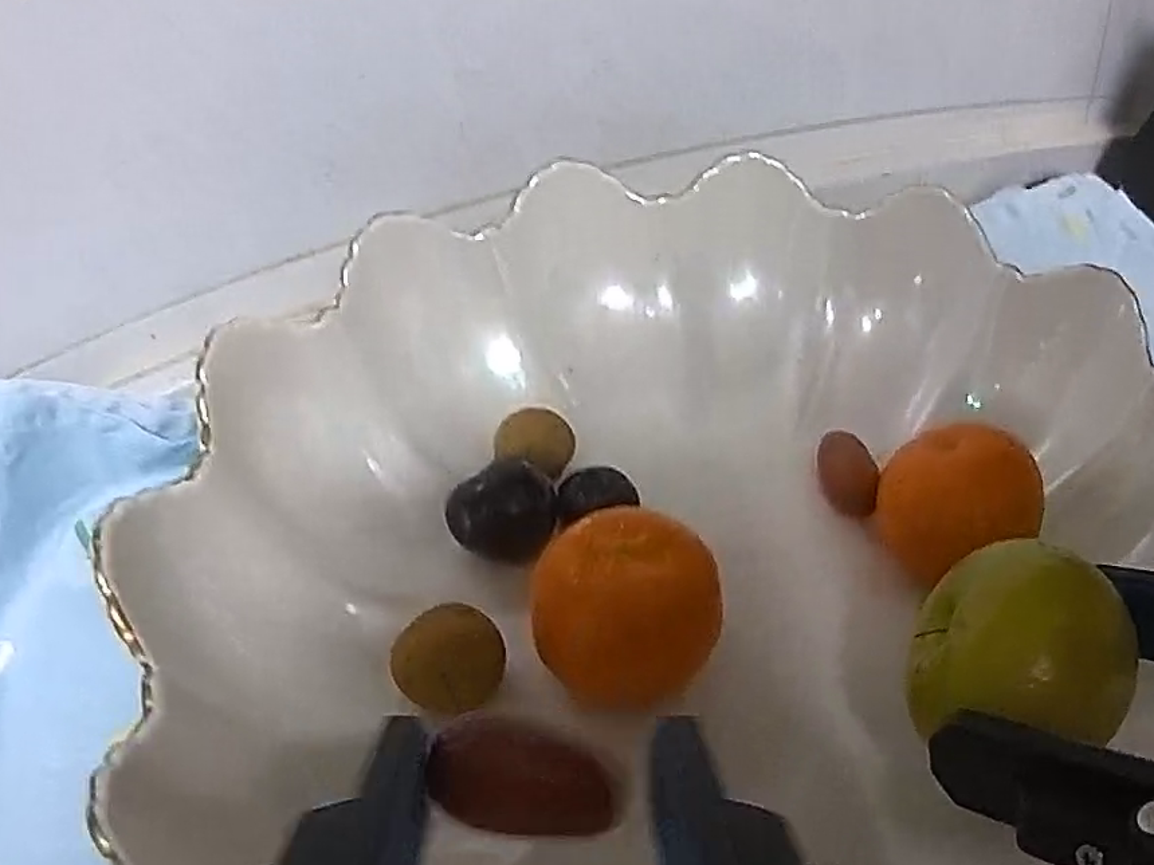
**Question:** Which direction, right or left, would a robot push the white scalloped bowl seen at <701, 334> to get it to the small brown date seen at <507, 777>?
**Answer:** Left.

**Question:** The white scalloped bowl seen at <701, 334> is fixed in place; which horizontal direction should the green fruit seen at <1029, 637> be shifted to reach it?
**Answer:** Left.

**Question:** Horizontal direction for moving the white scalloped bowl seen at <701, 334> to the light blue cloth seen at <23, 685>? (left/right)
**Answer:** Left.

